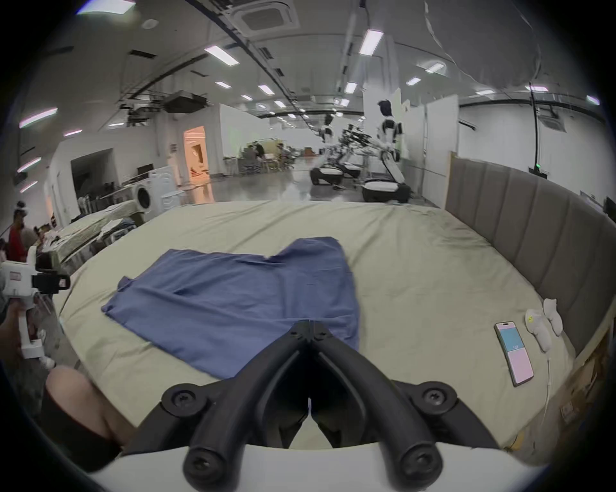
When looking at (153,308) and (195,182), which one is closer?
(153,308)

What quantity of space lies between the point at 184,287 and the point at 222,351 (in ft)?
0.71

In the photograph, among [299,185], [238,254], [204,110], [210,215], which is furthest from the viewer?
[204,110]

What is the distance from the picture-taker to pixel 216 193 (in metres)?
4.02

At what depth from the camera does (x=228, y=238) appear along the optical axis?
0.64 meters

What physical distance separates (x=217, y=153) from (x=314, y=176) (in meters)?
5.02

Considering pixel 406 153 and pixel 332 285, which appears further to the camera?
pixel 406 153

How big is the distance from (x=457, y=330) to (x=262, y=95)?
9589 mm

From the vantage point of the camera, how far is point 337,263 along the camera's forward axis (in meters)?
0.45

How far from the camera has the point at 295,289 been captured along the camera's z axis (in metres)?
0.40

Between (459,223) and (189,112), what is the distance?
894.9cm

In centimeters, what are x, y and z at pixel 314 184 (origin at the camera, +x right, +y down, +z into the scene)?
(15.0, -141.4, 407.2)

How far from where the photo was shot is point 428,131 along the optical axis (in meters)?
2.30

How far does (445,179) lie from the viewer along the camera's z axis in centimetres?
208.5

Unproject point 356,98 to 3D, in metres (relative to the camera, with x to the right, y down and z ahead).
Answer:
(2.186, -6.630, 6.236)

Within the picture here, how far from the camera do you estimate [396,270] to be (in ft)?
1.47

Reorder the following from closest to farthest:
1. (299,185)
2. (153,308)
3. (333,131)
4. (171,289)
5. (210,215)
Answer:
(153,308) < (171,289) < (210,215) < (333,131) < (299,185)

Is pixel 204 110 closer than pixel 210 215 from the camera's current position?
No

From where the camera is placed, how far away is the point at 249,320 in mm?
319

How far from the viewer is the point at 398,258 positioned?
50.0 cm

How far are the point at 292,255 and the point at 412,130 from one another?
3.99 meters

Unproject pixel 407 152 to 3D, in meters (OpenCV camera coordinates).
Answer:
(1.906, -1.799, 2.871)

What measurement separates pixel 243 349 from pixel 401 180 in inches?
108.77
